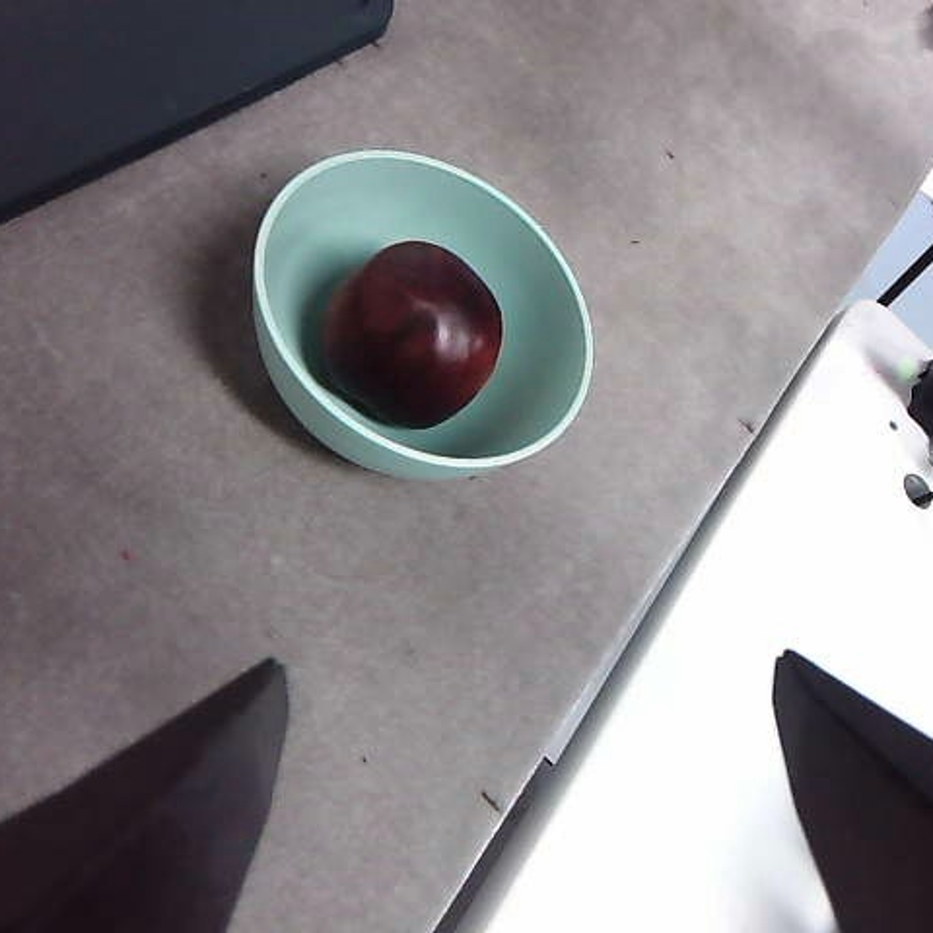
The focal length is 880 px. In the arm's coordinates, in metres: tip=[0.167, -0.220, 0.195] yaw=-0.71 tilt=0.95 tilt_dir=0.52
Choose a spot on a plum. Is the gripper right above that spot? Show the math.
Plum: pixel (414, 329)
Going straight down, the gripper lands at: (289, 835)
Offset right in the image ≈ 0.008 m
Offset up in the image ≈ 0.145 m
Image right, in the arm's axes = (cos(yaw), sin(yaw)) = (cos(-0.71), sin(-0.71)) = (0.758, -0.652)
Image up, in the arm's axes = (-sin(yaw), cos(yaw)) = (0.652, 0.758)
Move = offset right × image right + offset up × image up = 0.008 × (0.758, -0.652) + 0.145 × (0.652, 0.758) = (0.101, 0.105) m
Goal = tip + move = (0.167, -0.220) + (0.101, 0.105) = (0.268, -0.115) m
Distance to move = √(0.101² + 0.105²) = 0.146 m
Lined up (within 0.02 m)? 0.146 ≥ 0.02, so no
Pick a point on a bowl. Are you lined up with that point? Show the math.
Bowl: pixel (315, 234)
Going straight down, the gripper lands at: (289, 835)
Offset right in the image ≈ -0.025 m (measured parallel to the ground, though from here the point appears right of the landing spot)
Offset up in the image ≈ 0.192 m
Image right, in the arm's axes = (cos(yaw), sin(yaw)) = (cos(-0.71), sin(-0.71)) = (0.758, -0.652)
Image up, in the arm's axes = (-sin(yaw), cos(yaw)) = (0.652, 0.758)
Move = offset right × image right + offset up × image up = -0.025 × (0.758, -0.652) + 0.192 × (0.652, 0.758) = (0.106, 0.162) m
Goal = tip + move = (0.167, -0.220) + (0.106, 0.162) = (0.273, -0.058) m
Distance to move = √(0.106² + 0.162²) = 0.194 m
Lined up (within 0.02 m)? 0.194 ≥ 0.02, so no
